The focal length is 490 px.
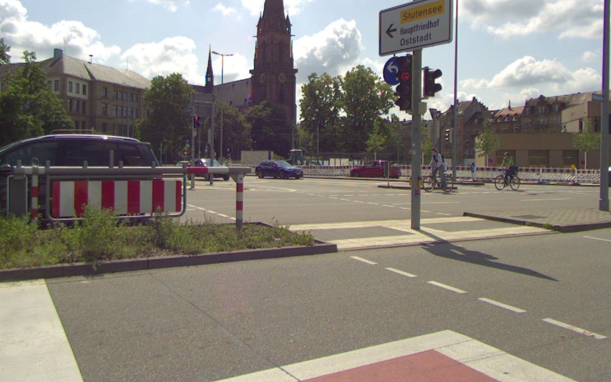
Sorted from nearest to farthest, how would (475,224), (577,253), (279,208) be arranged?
(577,253) → (475,224) → (279,208)

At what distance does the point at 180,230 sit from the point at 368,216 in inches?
207

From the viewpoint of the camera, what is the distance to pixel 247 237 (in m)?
7.96

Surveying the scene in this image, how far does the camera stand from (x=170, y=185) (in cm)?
783

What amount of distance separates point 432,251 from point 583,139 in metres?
43.0

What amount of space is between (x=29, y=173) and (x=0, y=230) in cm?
87

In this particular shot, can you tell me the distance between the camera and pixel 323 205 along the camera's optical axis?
13.4 m

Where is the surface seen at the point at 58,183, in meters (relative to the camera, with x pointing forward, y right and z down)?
(6.84, -3.63, -0.09)

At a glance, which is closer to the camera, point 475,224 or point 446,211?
point 475,224

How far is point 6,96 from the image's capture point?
54619 millimetres

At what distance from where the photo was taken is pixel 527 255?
7.95 metres

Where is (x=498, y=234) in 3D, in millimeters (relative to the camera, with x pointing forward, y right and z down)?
(9815, 3619, 759)

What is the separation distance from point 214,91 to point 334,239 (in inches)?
879

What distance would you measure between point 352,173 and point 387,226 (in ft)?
88.8

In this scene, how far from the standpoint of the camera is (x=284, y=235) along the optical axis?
25.7 ft

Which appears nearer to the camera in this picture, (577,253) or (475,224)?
(577,253)

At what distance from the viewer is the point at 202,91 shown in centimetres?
2830

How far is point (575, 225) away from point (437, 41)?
5.15 m

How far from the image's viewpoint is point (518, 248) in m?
8.52

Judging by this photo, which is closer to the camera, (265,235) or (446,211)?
(265,235)

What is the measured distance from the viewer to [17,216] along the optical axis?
257 inches

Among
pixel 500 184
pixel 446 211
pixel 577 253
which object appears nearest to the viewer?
pixel 577 253

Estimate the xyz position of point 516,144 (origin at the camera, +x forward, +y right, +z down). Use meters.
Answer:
(52.82, 21.44, -4.64)
